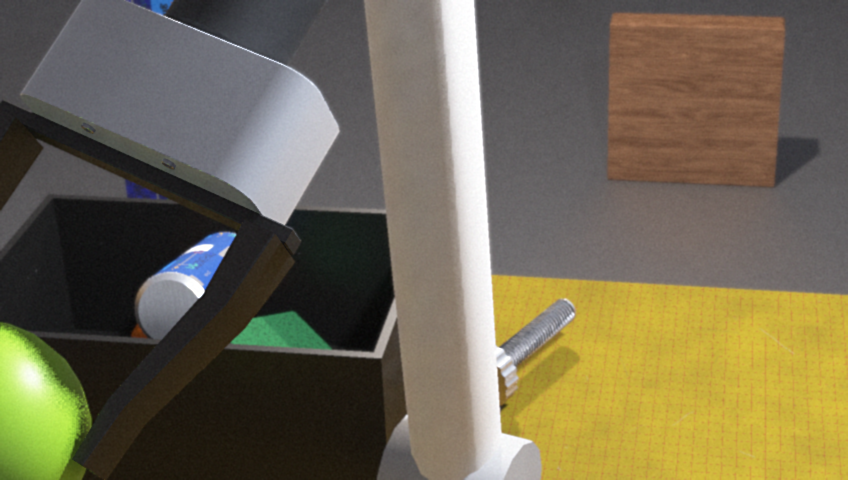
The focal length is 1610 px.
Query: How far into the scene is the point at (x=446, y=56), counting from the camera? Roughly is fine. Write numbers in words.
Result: Seventy-five centimetres.
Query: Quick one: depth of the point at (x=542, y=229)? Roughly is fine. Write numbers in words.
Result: Three hundred twenty-nine centimetres.
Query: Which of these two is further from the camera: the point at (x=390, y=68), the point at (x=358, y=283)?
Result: The point at (x=358, y=283).
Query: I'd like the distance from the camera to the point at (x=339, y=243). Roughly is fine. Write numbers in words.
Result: One hundred nineteen centimetres.
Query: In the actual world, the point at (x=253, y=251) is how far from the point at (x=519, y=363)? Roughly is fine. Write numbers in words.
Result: Sixty-seven centimetres.
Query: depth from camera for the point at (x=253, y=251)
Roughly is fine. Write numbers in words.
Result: Fifty-three centimetres.
